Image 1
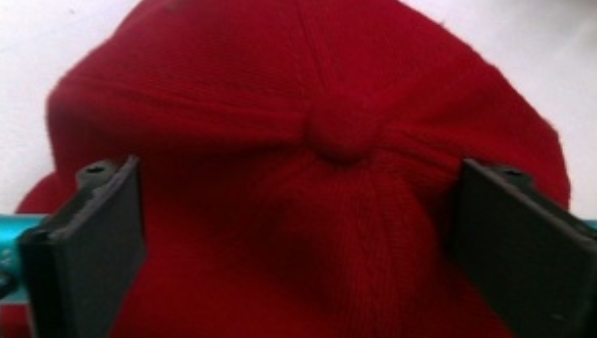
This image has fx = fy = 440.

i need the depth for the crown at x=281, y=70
4.3 inches
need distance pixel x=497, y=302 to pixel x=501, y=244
0.4 inches
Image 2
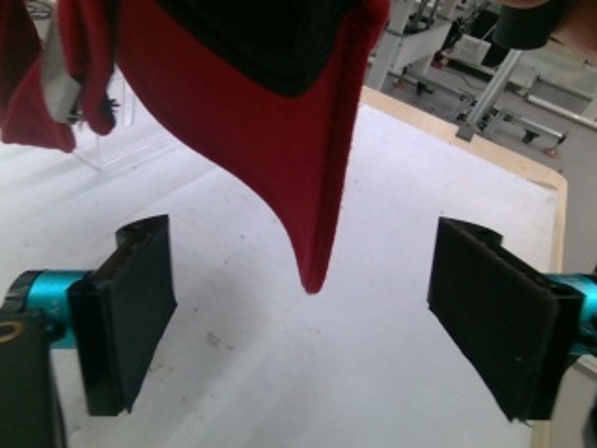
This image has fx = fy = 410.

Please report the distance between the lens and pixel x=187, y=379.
7.7 inches
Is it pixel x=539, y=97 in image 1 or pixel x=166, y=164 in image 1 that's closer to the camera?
pixel x=166, y=164 in image 1
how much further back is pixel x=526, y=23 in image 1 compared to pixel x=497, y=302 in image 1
10.0 inches
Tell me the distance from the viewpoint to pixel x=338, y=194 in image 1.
3.8 inches
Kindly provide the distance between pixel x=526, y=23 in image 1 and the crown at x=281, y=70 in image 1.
11.8 inches
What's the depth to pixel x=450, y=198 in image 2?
15.4 inches
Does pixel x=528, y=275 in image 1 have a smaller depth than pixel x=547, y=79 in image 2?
yep
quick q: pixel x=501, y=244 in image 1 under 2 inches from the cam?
nope
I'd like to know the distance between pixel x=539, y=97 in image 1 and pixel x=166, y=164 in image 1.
10.2 inches
